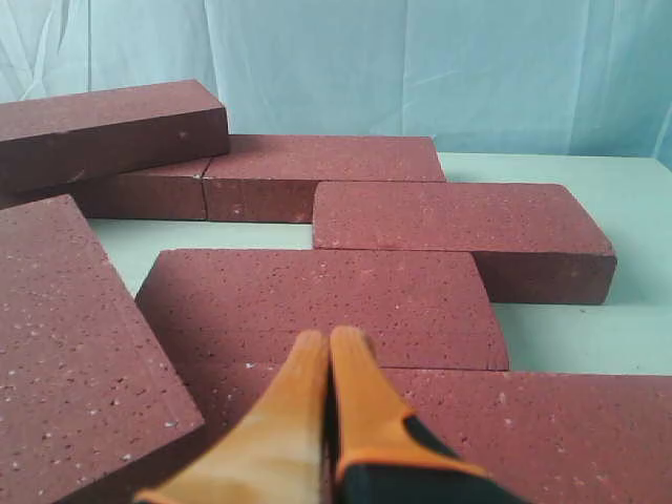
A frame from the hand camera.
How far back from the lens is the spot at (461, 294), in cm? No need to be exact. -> 35 centimetres
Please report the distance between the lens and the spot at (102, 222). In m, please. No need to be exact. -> 0.52 metres
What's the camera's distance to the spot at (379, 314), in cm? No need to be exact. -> 33 centimetres
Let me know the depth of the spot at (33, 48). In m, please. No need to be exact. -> 0.67 metres
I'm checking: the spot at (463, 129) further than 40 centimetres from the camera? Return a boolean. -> true
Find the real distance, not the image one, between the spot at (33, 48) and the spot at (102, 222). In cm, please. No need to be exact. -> 32 centimetres
